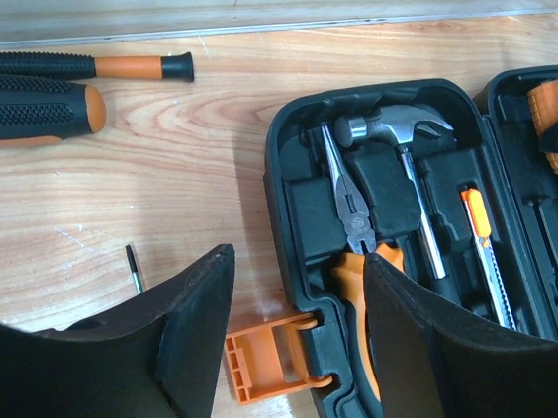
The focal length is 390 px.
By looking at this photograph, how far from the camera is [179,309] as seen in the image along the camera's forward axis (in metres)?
0.087

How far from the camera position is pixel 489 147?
0.232 m

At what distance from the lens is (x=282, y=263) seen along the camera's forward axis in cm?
19.3

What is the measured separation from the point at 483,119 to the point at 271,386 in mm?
202

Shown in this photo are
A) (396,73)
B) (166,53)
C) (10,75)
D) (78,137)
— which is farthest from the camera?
(396,73)

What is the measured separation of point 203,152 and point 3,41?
0.348 feet

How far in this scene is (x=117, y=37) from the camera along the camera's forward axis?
20.9 centimetres

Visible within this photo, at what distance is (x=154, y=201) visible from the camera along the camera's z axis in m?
0.204

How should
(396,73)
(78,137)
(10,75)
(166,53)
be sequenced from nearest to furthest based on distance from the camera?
(10,75) < (78,137) < (166,53) < (396,73)

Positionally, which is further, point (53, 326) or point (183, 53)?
point (183, 53)

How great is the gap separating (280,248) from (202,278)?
0.087 metres

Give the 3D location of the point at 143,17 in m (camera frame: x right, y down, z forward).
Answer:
(-0.069, -0.098, 0.199)

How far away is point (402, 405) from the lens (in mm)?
89

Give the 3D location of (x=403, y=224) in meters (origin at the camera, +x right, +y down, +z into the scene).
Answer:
(0.069, 0.009, 0.212)

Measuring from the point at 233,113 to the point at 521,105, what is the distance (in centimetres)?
21.8

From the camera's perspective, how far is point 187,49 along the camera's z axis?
22.4 cm

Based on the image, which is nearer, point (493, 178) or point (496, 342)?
point (496, 342)

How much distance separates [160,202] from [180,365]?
0.426ft

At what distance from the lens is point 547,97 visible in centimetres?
25.2

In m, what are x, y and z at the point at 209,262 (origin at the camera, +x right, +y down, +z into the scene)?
(-0.022, 0.017, 0.125)

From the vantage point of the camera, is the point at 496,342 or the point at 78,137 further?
the point at 78,137

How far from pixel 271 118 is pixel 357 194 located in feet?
0.228

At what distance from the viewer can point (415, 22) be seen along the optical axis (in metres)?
0.276
